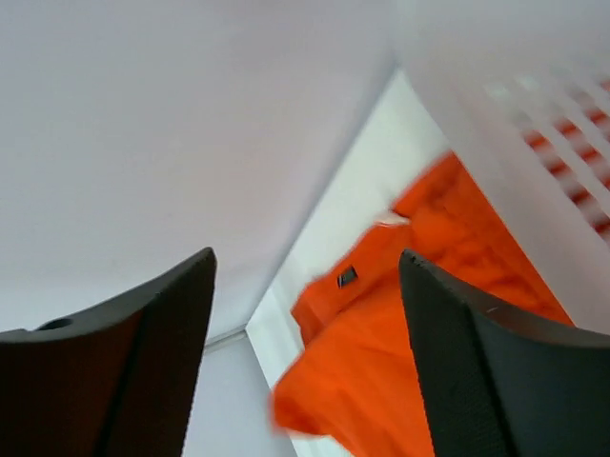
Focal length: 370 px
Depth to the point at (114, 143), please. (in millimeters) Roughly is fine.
Its depth is about 220mm.
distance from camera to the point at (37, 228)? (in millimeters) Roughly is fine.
The camera is 250mm from the point at (37, 228).
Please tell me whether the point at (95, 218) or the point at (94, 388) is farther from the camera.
The point at (95, 218) is further.
